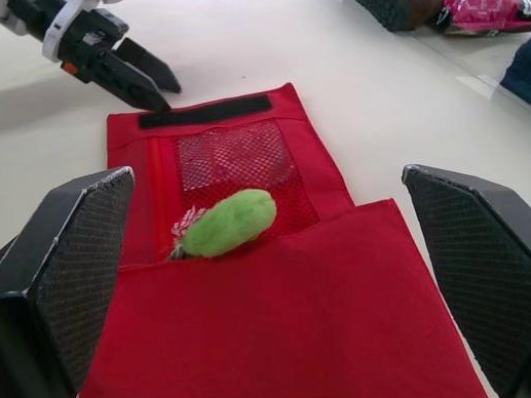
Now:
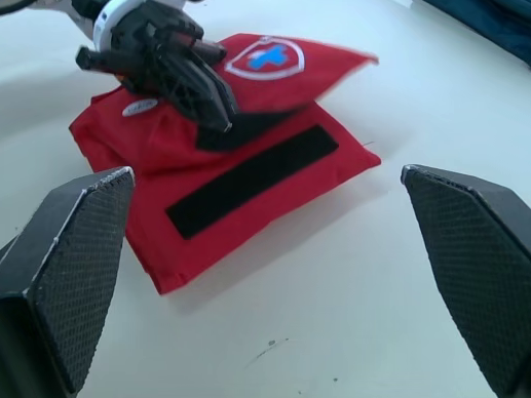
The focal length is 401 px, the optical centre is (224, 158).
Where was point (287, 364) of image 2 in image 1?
out of view
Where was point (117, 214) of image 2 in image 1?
on the gripper
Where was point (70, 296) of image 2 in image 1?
on the gripper
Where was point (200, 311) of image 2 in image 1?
out of view
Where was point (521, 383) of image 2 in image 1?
on the gripper
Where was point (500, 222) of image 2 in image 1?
on the gripper
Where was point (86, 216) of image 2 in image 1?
on the gripper
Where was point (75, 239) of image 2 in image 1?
on the gripper
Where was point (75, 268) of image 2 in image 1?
on the gripper
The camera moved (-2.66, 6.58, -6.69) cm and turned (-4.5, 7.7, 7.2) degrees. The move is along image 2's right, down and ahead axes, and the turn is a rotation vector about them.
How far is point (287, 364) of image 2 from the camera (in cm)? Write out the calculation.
In image 1: out of view, so can't triangulate
Depth: about 21.4 cm
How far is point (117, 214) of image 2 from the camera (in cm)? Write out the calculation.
In image 1: it moves with the camera, so can't triangulate
Depth: about 9.1 cm
